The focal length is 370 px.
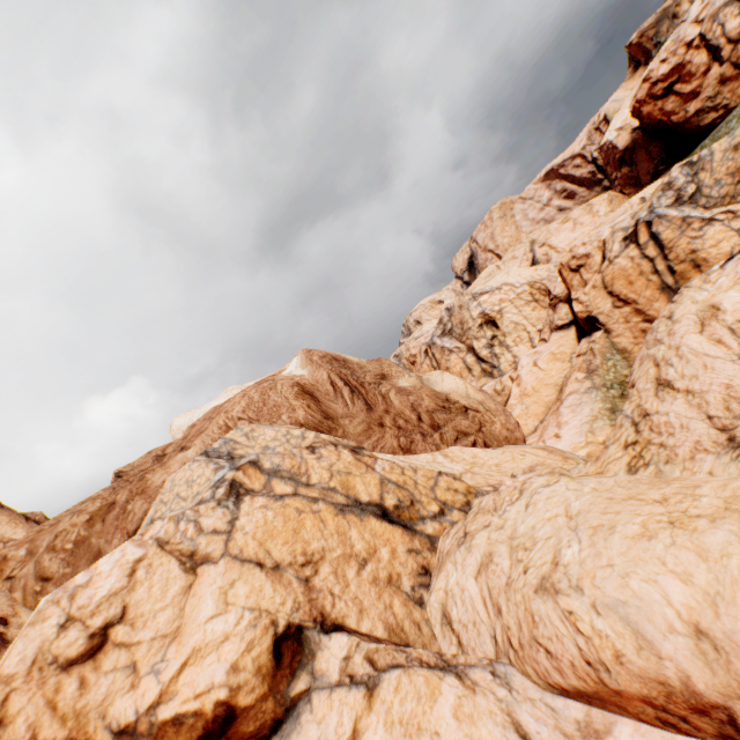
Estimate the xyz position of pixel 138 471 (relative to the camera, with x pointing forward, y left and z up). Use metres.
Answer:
(17.08, 10.70, -4.67)

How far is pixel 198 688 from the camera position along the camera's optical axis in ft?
17.5

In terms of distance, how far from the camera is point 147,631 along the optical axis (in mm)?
6148

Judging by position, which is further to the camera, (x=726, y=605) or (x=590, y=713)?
(x=590, y=713)

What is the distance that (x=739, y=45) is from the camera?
40.3 metres

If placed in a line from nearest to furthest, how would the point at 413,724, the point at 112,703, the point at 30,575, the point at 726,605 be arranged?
the point at 726,605
the point at 413,724
the point at 112,703
the point at 30,575

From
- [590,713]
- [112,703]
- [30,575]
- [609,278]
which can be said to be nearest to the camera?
[590,713]

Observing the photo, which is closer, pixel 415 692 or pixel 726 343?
pixel 415 692

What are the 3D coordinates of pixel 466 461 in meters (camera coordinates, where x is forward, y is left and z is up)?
(15.84, -4.13, -3.93)

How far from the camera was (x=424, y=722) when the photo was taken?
4.85m

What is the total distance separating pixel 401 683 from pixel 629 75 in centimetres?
9433

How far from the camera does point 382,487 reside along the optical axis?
32.1 ft

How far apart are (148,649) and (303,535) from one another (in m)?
3.02

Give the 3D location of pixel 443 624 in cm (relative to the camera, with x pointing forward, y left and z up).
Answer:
(697, -138, -480)

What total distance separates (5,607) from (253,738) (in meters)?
11.5

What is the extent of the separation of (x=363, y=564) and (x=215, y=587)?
2896 millimetres

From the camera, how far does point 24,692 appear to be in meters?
5.23

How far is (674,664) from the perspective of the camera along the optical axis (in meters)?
3.77

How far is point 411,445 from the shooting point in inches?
632

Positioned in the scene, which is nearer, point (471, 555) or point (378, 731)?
point (378, 731)

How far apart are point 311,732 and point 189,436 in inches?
502

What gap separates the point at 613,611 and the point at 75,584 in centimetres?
838

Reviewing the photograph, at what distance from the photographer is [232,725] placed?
5227mm
